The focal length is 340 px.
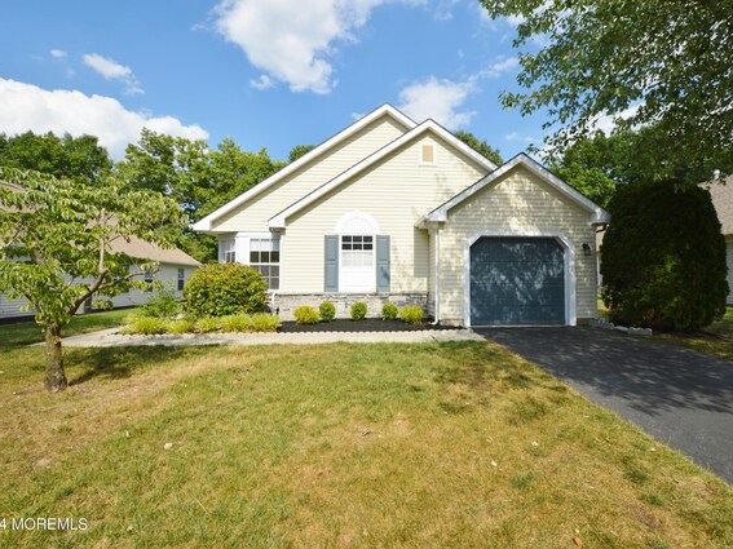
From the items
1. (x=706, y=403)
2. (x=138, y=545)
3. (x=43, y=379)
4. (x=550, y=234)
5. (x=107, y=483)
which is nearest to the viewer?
(x=138, y=545)

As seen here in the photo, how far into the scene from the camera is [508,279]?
430 inches

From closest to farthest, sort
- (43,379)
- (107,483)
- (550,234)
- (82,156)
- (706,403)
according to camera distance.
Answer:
(107,483) < (706,403) < (43,379) < (550,234) < (82,156)

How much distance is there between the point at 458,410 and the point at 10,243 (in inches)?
269

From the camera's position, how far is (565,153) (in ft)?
35.5

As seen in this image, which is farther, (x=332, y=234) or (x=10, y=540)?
(x=332, y=234)

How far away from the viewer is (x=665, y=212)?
9112 millimetres

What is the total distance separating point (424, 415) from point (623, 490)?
2.05 meters

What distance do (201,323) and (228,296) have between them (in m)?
1.29

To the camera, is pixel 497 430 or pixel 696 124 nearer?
pixel 497 430

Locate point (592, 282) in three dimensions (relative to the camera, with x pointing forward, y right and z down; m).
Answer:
(10.85, 7.42, 0.26)

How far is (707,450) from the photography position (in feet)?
11.2

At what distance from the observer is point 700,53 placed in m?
7.66

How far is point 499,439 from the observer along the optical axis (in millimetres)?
3643

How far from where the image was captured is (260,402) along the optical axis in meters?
4.78

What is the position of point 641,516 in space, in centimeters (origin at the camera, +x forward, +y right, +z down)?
(253, 211, 185)

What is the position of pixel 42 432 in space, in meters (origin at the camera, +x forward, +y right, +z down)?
(4.07, -3.84, 1.87)

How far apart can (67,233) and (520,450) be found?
268 inches

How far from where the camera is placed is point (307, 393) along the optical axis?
506cm

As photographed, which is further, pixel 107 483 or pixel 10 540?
pixel 107 483

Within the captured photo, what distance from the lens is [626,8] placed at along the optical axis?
23.8 feet

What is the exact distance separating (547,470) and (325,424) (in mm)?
2397

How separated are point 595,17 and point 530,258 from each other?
21.5ft
